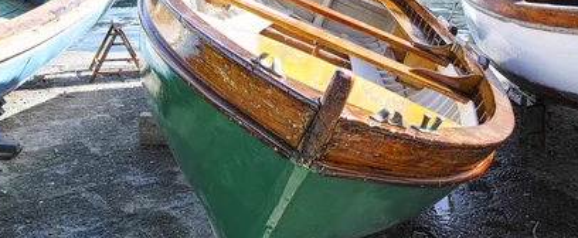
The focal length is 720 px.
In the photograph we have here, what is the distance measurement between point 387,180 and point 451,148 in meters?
0.34

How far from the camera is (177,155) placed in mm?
4381

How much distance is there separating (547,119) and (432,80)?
2.50 m

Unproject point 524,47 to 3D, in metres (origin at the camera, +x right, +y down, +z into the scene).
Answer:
(2.10, -0.64, 6.48)

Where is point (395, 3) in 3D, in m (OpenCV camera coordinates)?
(1.00, -1.08, 6.78)

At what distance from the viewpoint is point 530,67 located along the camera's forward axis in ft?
21.4

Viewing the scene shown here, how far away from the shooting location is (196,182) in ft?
13.6

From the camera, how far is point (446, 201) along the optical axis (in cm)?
545

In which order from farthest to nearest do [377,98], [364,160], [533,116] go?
[533,116], [377,98], [364,160]

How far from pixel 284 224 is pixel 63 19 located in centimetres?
381

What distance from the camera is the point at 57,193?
5.26 meters

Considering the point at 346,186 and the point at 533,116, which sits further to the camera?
the point at 533,116

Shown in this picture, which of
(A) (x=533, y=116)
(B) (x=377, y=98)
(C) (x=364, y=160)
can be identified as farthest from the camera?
(A) (x=533, y=116)

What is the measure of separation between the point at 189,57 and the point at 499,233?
2553mm

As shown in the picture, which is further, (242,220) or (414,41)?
(414,41)

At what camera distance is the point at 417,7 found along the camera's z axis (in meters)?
6.51

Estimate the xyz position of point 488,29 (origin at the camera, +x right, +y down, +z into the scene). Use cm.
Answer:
(198, -90, 723)

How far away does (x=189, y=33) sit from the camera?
3.98 metres

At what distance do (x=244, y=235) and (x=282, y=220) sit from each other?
303 millimetres

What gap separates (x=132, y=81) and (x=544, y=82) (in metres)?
4.38

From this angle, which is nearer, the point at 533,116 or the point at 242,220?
the point at 242,220

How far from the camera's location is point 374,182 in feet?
11.3

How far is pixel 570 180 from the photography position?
5.97 metres
